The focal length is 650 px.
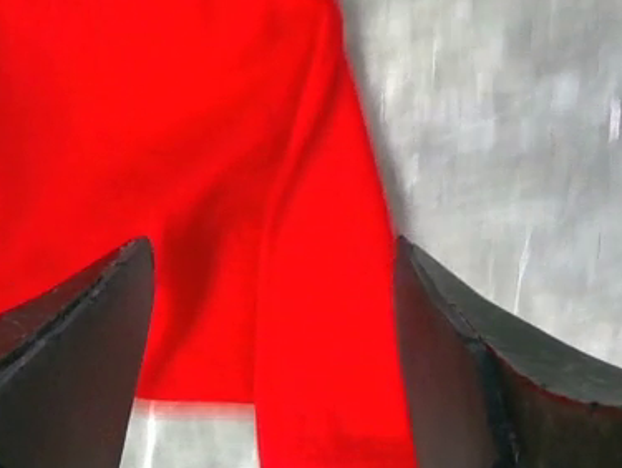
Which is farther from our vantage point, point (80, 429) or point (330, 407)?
point (330, 407)

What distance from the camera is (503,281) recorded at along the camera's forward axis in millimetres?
257

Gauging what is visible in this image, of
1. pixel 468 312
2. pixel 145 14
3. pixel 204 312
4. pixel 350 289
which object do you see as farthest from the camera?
pixel 204 312

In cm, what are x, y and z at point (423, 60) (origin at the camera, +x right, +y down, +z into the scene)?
(4.0, -6.1, 22.7)

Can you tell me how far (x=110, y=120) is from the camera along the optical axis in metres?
0.250

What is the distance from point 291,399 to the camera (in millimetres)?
286

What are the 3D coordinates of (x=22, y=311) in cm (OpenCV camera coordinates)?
(-4.5, 1.2, 10.2)

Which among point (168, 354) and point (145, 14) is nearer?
point (145, 14)

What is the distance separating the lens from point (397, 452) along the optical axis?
0.955 feet

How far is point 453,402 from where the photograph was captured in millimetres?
95

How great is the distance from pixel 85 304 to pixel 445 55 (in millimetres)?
164

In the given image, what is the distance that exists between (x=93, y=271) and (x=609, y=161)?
0.183 meters

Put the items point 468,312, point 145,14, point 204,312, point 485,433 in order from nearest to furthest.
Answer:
point 485,433
point 468,312
point 145,14
point 204,312

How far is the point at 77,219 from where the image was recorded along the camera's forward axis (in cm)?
26.6

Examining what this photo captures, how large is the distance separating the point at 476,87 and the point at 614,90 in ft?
0.148

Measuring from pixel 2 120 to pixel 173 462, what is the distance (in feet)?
0.619

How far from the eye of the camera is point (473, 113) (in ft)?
0.760

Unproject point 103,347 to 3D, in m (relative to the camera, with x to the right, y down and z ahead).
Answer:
(-0.036, 0.019, 0.113)

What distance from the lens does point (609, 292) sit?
0.820 feet

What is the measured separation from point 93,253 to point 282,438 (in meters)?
0.116

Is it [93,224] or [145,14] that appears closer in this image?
[145,14]

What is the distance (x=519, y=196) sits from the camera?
0.791ft

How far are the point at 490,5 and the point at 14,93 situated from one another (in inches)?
7.28
